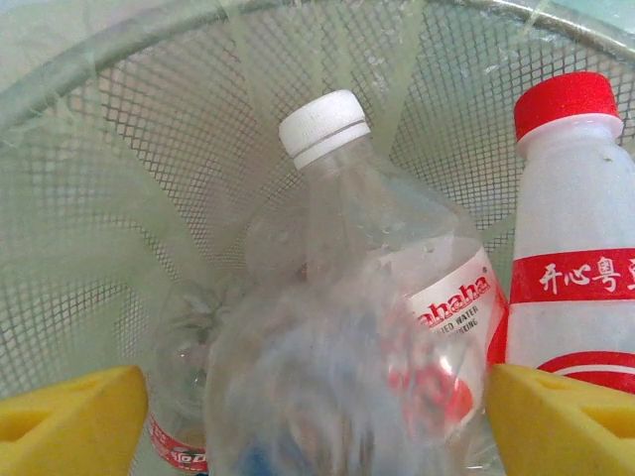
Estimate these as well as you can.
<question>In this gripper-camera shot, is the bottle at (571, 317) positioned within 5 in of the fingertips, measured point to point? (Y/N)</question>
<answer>Y</answer>
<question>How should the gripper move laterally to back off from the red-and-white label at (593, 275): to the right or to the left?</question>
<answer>Left</answer>
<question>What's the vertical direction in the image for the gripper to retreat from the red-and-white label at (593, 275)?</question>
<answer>Down</answer>
